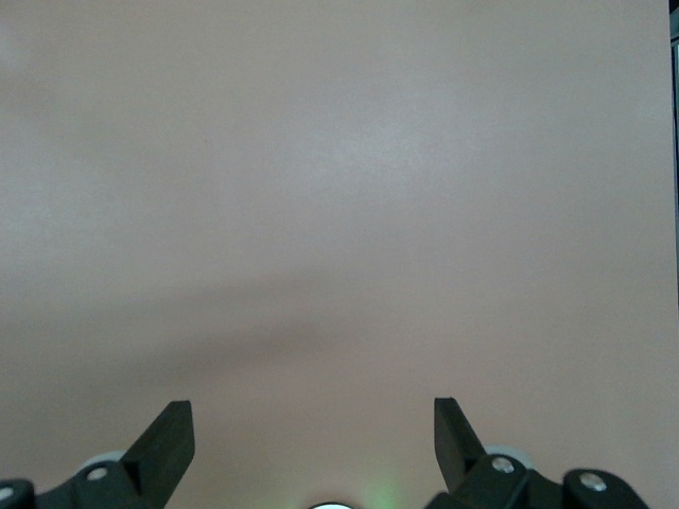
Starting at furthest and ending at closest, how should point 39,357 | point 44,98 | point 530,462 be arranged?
point 530,462, point 39,357, point 44,98

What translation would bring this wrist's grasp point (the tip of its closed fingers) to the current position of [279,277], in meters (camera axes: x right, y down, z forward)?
(-0.093, -0.025, 0.520)

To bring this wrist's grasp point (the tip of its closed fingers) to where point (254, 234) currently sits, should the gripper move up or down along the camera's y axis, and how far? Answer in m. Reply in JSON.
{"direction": "up", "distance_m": 0.095}

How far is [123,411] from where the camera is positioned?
0.699 meters

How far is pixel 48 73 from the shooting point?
63.2cm

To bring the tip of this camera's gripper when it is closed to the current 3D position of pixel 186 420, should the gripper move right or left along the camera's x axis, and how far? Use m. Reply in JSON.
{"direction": "left", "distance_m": 0.047}

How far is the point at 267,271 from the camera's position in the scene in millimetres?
681

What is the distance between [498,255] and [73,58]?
74.8cm

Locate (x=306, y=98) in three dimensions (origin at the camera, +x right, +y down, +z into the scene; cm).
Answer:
(-5.7, -25.1, 65.0)

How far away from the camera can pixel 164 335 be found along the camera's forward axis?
2.253 ft

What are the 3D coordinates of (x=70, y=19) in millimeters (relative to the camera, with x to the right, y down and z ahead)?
(-416, -363, 624)

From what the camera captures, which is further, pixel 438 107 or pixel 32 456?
pixel 32 456

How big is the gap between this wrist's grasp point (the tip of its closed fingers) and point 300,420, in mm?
599

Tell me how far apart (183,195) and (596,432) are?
83.6cm

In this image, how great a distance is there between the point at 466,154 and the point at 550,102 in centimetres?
16.0

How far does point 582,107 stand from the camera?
66.8 centimetres

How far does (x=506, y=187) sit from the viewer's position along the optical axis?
2.229 ft

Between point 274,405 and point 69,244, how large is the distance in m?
0.431

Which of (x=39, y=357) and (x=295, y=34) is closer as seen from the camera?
(x=295, y=34)

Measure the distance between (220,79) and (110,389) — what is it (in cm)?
54.8

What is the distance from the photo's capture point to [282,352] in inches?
27.51

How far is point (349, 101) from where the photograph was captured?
0.653 m

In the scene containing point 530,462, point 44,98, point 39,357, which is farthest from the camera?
point 530,462

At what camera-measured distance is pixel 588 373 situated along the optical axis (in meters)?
0.725

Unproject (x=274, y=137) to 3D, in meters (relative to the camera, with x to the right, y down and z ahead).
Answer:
(-0.109, -0.190, 0.656)

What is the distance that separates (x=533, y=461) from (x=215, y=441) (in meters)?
0.572

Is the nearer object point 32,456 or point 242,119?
point 242,119
